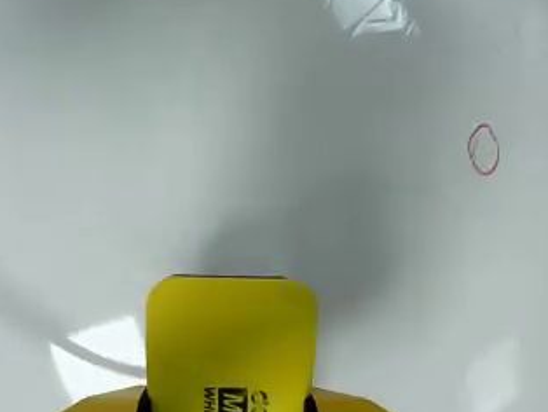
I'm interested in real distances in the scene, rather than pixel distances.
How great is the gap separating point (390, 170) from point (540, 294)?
0.497 feet

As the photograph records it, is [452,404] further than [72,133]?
Yes

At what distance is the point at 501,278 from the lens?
0.658 feet

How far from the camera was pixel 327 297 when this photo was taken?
177mm

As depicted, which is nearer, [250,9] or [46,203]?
[46,203]

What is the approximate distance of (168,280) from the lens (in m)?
0.09

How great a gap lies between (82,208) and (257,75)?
111 millimetres

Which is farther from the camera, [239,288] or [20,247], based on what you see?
[20,247]

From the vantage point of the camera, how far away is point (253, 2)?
0.19 meters

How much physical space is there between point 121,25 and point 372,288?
197mm

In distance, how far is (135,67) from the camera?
6.85 inches

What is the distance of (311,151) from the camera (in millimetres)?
185

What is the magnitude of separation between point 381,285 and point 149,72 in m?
0.16

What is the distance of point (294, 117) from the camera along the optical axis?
0.19 metres

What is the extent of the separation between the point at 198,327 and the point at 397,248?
0.13 meters

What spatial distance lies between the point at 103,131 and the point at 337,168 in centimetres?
11.9

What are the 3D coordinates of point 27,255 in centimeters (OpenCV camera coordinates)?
(-12.2, 2.3, 15.1)

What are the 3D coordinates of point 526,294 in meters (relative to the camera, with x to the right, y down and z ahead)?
(0.175, 0.055, 0.204)

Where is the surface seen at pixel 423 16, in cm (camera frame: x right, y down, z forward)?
(10.5, -13.0, 21.4)

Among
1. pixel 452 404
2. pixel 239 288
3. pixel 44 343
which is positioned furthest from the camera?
pixel 452 404

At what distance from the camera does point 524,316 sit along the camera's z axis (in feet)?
0.66

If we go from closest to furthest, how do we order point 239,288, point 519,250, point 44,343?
point 239,288 → point 44,343 → point 519,250

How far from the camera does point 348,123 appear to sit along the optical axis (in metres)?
0.19
